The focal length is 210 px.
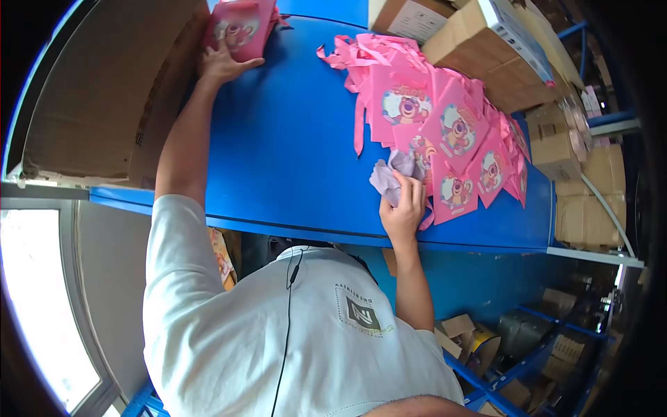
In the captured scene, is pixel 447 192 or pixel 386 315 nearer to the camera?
pixel 386 315

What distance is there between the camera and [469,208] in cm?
48.5

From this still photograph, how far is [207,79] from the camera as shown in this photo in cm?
29.0

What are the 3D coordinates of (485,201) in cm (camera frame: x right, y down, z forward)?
(45.3, -3.2, 48.9)

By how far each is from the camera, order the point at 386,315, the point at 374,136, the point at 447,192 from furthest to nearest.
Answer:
the point at 447,192
the point at 374,136
the point at 386,315

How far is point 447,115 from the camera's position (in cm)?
37.1

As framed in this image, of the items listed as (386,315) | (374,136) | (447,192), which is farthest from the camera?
(447,192)

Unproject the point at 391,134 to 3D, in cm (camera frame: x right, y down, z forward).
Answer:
(13.2, -16.0, 40.6)

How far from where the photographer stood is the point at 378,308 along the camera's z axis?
0.318 meters

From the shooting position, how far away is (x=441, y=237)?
499 millimetres

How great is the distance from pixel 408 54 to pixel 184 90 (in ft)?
1.771

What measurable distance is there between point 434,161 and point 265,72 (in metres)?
0.436

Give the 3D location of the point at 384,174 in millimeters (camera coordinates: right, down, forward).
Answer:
(117, -78, 419)

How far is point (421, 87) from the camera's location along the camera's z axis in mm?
370

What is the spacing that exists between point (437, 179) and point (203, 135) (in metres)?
0.477

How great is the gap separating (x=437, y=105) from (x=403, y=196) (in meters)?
0.215

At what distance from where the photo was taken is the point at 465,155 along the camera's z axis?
16.69 inches

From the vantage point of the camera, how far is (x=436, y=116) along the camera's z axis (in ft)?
1.217

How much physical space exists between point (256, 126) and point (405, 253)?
402mm

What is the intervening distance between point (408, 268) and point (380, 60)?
43.8 centimetres

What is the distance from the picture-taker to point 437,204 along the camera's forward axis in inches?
17.99

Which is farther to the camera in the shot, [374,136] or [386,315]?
[374,136]
